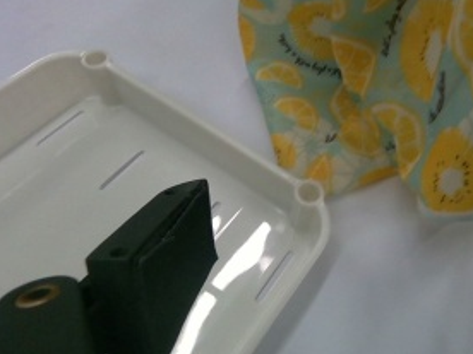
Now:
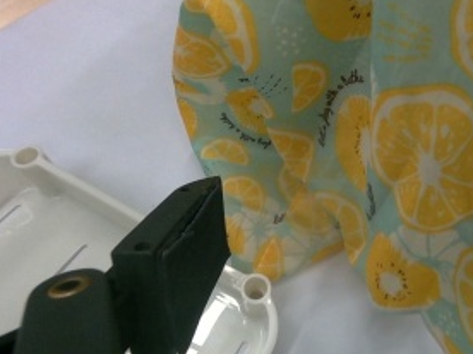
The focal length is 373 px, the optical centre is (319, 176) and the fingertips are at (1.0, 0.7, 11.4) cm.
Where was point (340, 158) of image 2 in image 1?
[403, 66]
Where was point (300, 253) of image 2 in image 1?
[349, 173]
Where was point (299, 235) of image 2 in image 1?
[349, 155]
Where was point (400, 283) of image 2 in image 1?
[461, 178]
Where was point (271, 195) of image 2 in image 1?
[324, 117]
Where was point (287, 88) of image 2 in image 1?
out of view
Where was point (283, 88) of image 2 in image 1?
out of view
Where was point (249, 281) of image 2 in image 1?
[302, 186]
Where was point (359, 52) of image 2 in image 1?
out of view
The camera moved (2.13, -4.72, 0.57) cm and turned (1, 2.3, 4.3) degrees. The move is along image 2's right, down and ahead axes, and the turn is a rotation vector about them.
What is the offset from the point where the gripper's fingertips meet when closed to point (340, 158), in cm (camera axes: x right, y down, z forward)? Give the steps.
Match in image 1: (403, 66)
Lens distortion: small
With the camera's turn undone = (403, 66) rotated by (-1, -2.3, -4.3) degrees = (379, 69)
Disparity in y = 69 − 158 = -89 px
Pixels from centre = 69 − 176 = -107 px
Depth = (focal length × move down − pixels from centre × move ahead) / disparity = (373 × (-4.72) − (-107) × 0.57) / (-89) = (-1760.56 − (-60.99)) / (-89) = -1699.57 / (-89) = 19.1 cm
Right of the camera = (x − centre x) × depth / focal length = (340 − 319) × 19.1 / 373 = 1.1 cm
Down from the camera = (y − centre y) × depth / focal length = (158 − 176) × 19.1 / 373 = -0.9 cm
From the fingertips = (right, down, depth) − fingertips = (1.1, -0.9, 19.1) − (1.0, 0.7, 11.4) = (0.1, -1.6, 7.7) cm
Between the fingers? no
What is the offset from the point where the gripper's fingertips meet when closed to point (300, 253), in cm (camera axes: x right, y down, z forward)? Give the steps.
Match in image 1: (349, 173)
Lens distortion: small
With the camera's turn undone = (349, 173) rotated by (-1, -2.3, -4.3) degrees = (334, 178)
Disparity in y = 178 − 253 = -75 px
Pixels from centre = 178 − 176 = 2 px
Depth = (focal length × move down − pixels from centre × move ahead) / disparity = (373 × (-4.72) − 2 × 0.57) / (-75) = (-1760.56 − 1.14) / (-75) = -1761.7 / (-75) = 23.5 cm
Right of the camera = (x − centre x) × depth / focal length = (300 − 319) × 23.5 / 373 = -1.2 cm
Down from the camera = (y − centre y) × depth / focal length = (253 − 176) × 23.5 / 373 = 4.9 cm
From the fingertips = (right, down, depth) − fingertips = (-1.2, 4.9, 23.5) − (1.0, 0.7, 11.4) = (-2.2, 4.2, 12.1) cm
Between the fingers? no
